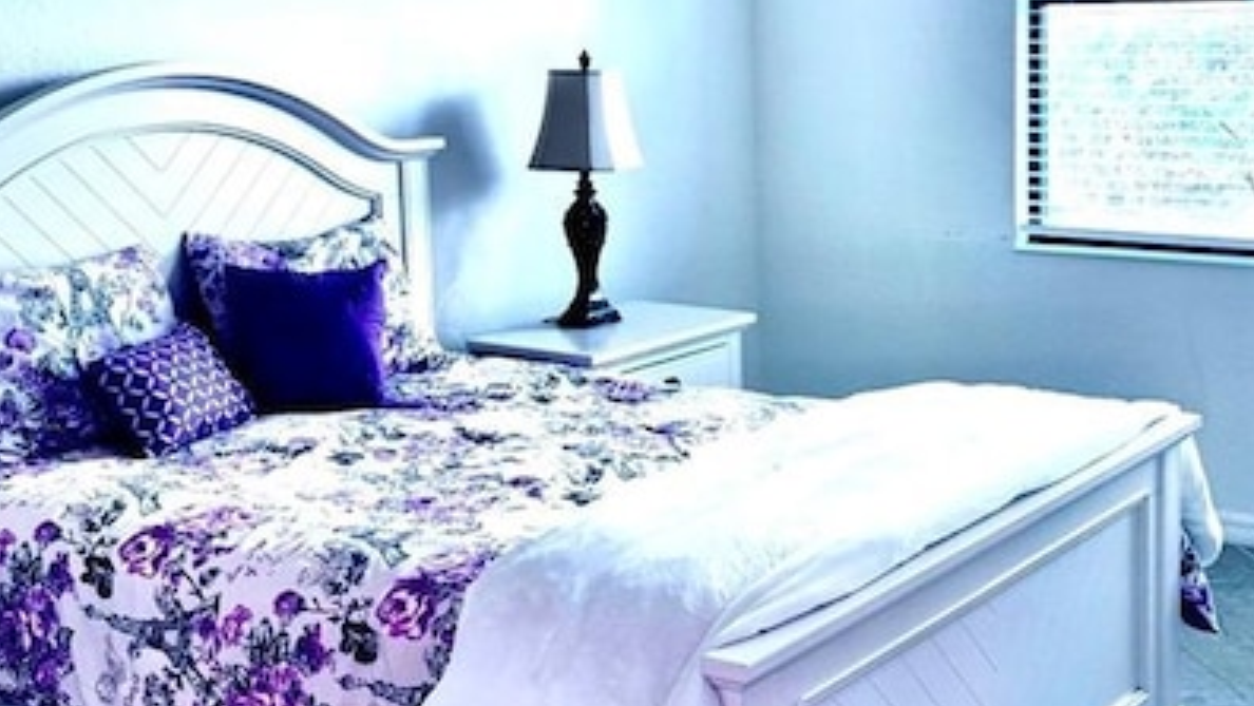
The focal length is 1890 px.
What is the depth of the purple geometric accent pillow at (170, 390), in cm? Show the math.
Edge pixels: (112, 421), (226, 363)
Actual size: about 25.4 cm
Size in pixels = sqrt((226 - 112)^2 + (421 - 363)^2) = 128 px
Distance from the camera = focal length * actual size / size in pixels = 1890 * 25.4 / 128 = 375.0 cm
